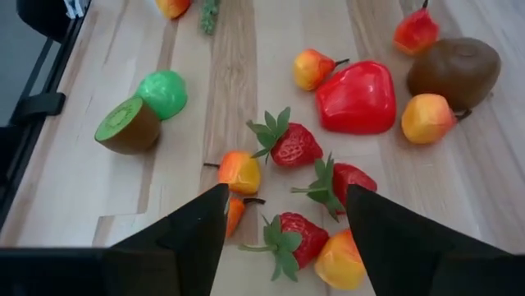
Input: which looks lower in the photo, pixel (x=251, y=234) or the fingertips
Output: pixel (x=251, y=234)
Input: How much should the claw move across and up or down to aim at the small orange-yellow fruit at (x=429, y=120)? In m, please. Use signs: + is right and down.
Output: (+0.089, -0.016)
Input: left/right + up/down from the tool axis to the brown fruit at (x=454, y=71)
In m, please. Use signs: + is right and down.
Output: (+0.111, -0.043)
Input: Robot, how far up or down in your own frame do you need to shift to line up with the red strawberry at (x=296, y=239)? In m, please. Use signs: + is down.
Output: +0.040
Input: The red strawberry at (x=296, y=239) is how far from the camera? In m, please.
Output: 0.142
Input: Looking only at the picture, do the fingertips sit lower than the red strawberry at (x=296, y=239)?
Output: no
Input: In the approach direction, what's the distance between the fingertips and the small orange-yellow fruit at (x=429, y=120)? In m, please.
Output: 0.059
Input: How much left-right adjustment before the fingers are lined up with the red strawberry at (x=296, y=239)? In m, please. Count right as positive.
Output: +0.007
